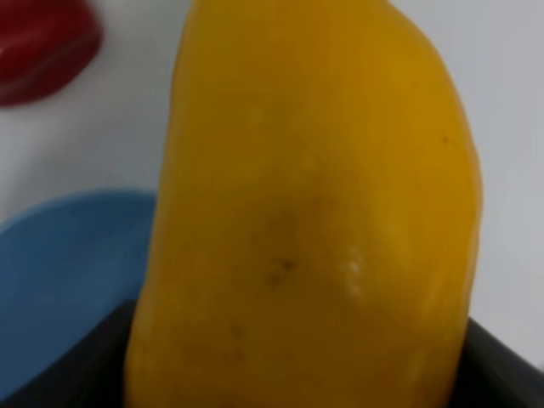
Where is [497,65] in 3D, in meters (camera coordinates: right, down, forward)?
(0.122, -0.076, 0.285)

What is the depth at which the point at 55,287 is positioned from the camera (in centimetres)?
27.2

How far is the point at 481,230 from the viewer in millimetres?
281

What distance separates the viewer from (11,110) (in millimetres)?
327

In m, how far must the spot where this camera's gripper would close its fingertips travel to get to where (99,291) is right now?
0.188

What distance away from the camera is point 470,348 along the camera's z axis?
10.8 cm

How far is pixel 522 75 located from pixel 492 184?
6.1 centimetres

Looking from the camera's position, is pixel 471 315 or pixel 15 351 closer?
pixel 471 315

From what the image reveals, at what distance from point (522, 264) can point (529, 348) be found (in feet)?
0.670

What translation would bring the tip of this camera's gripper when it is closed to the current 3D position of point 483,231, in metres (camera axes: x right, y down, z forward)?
(0.110, -0.015, 0.161)

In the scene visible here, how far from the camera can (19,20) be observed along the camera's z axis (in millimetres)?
282

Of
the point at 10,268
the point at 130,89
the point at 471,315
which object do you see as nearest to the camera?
the point at 471,315

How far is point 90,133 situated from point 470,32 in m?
0.228

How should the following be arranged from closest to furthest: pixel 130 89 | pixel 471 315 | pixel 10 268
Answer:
1. pixel 471 315
2. pixel 10 268
3. pixel 130 89

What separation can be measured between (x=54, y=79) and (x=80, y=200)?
0.104 meters

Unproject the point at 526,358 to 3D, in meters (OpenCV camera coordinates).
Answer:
(0.044, 0.027, 0.090)

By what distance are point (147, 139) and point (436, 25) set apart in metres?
0.178

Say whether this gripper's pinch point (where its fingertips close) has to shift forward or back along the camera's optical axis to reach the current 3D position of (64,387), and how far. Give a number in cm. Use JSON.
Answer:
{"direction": "back", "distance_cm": 2.7}

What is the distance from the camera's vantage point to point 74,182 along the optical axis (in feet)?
1.045

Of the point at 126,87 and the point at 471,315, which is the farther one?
the point at 126,87

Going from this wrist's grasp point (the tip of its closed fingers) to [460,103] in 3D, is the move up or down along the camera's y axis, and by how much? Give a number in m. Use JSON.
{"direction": "up", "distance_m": 0.083}

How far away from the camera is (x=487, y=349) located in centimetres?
10.7

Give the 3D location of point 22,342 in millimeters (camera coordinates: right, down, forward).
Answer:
(-131, 71, 272)

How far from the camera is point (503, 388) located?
3.84 inches

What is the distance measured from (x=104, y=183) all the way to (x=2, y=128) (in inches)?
2.99

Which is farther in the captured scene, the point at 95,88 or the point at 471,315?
the point at 95,88

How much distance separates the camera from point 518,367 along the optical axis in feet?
0.313
